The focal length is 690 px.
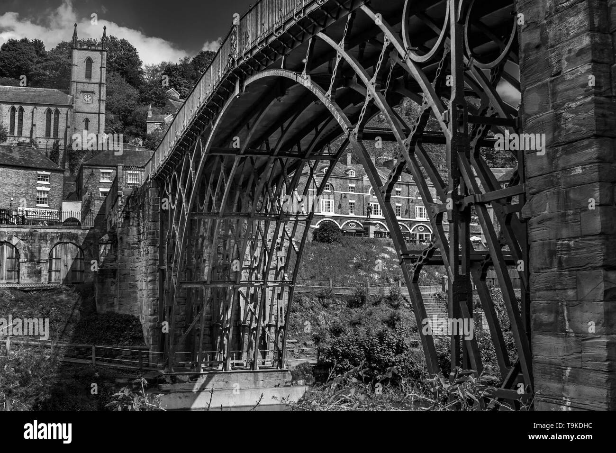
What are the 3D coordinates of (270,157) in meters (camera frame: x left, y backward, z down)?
(1.18, -21.67, -2.18)

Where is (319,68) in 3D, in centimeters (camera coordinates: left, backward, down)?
(-27, -1597, -368)

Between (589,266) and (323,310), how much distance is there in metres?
37.4

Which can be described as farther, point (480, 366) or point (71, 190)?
point (71, 190)

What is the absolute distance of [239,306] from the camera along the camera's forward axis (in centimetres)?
2997

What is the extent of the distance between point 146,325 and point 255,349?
688 centimetres

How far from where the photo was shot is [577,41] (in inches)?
264

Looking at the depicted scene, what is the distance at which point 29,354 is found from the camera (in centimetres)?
2639

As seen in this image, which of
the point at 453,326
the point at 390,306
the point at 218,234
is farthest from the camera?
the point at 390,306

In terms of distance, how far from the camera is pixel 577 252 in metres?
6.56

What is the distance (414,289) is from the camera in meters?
9.98

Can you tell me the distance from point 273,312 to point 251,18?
1506cm

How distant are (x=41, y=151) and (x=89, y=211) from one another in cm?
2439

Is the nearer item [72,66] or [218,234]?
[218,234]

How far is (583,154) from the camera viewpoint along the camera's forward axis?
6574 mm

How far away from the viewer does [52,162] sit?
5381 cm

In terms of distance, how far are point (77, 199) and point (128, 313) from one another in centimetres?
2661

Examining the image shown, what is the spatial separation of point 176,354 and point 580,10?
24881 millimetres

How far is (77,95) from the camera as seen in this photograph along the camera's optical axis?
75750 millimetres

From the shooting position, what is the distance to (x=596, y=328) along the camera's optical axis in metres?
6.32

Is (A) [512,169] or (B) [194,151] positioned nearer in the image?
(B) [194,151]

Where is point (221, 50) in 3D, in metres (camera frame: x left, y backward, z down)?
(2.49, -19.70, -5.06)

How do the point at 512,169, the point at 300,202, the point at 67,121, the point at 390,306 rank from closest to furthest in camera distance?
the point at 300,202 < the point at 390,306 < the point at 512,169 < the point at 67,121
